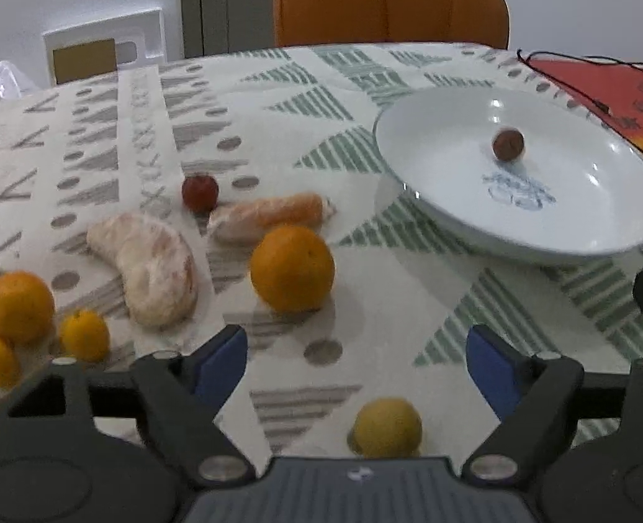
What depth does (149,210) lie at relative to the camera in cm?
27.4

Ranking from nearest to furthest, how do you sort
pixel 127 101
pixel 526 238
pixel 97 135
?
pixel 526 238
pixel 97 135
pixel 127 101

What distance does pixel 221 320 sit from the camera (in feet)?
0.735

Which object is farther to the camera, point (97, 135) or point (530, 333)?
point (97, 135)

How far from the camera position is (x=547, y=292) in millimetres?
238

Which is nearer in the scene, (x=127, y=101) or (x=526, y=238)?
(x=526, y=238)

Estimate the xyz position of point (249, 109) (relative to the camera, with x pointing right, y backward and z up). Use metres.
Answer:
(-0.061, -0.365, 0.125)

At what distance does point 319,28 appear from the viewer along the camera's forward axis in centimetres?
66.5

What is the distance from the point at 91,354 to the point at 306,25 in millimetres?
613

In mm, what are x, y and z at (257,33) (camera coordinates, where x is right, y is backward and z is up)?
(-251, -1561, 841)

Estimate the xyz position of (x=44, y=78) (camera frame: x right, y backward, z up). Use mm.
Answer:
(-1053, -1400, 649)

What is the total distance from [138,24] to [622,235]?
1.637 meters

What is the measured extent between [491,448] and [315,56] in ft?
1.613

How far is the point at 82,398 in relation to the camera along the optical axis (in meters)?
0.079

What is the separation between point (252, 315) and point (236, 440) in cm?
6.7

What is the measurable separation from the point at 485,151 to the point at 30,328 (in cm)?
32.7

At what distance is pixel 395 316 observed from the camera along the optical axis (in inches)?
8.87

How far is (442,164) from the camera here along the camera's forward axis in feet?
1.040

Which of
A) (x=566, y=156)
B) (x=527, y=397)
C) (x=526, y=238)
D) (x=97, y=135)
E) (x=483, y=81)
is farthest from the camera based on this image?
(x=483, y=81)

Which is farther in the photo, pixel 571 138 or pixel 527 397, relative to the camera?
pixel 571 138

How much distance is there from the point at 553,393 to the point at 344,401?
0.404 feet

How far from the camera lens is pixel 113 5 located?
1.328 meters

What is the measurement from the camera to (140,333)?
215 millimetres
